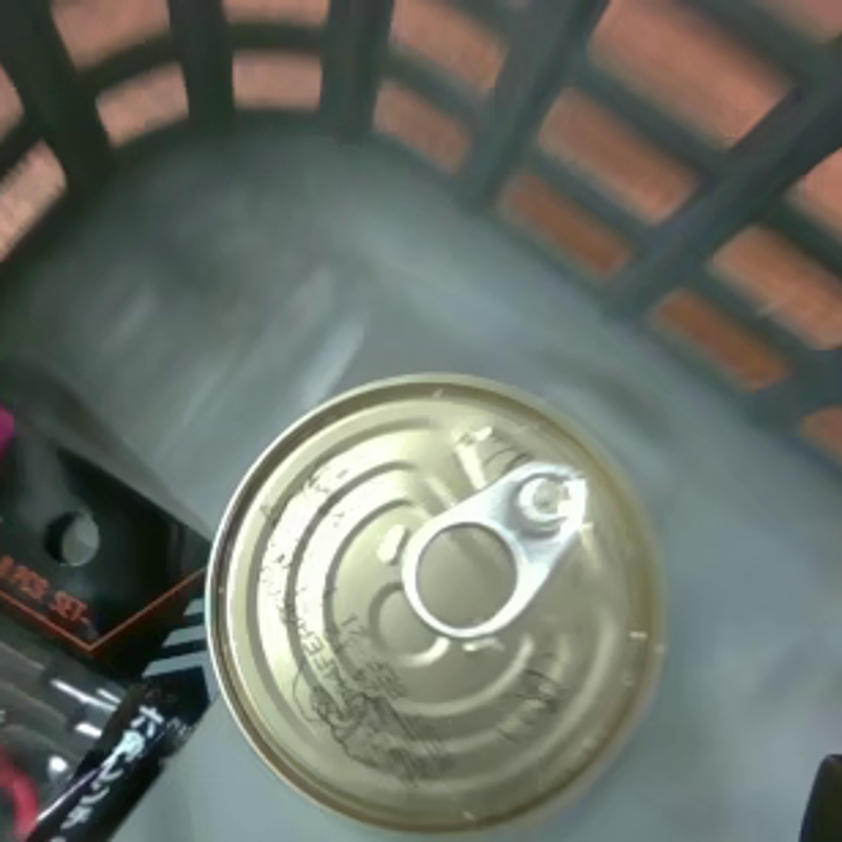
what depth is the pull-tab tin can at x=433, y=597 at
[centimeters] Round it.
18
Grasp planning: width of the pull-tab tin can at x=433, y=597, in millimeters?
91
